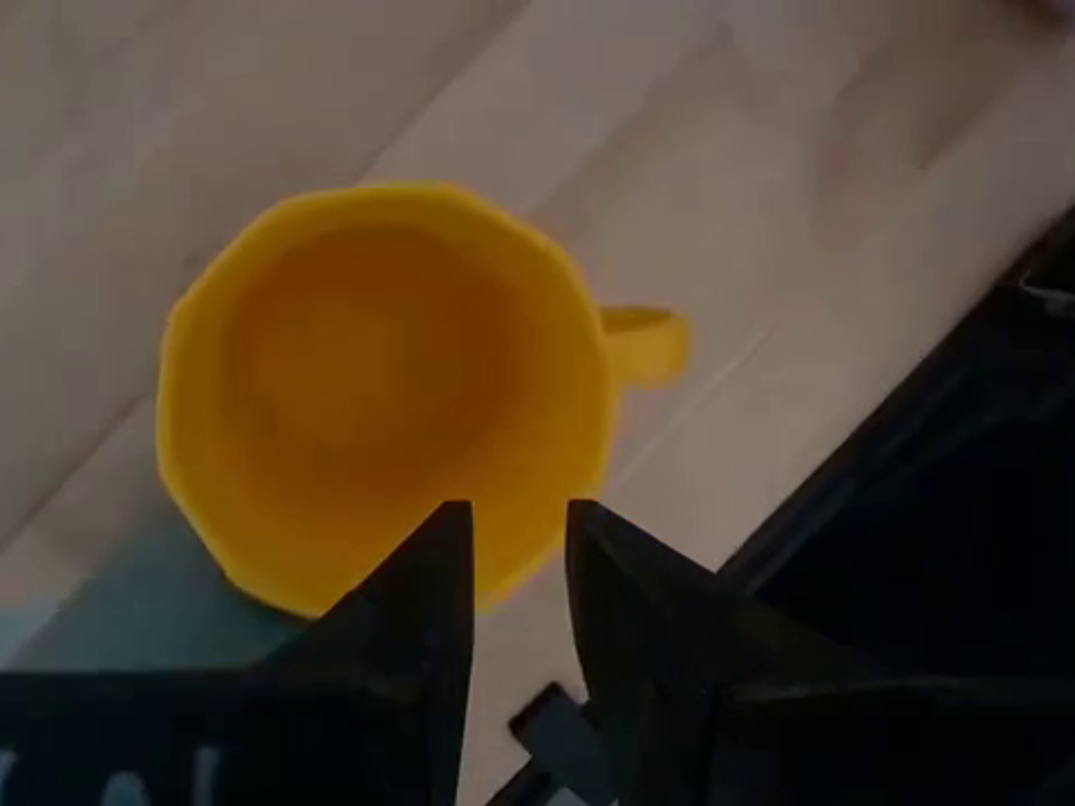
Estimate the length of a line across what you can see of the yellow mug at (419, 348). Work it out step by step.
Physical span ≈ 8.9 cm
Opposite edges: (249, 591), (512, 217)
Span in the image = √((512 − 249)² + (591 − 217)²) = 457 px
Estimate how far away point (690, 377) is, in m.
0.265
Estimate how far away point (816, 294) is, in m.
0.268
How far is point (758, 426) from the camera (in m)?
0.278
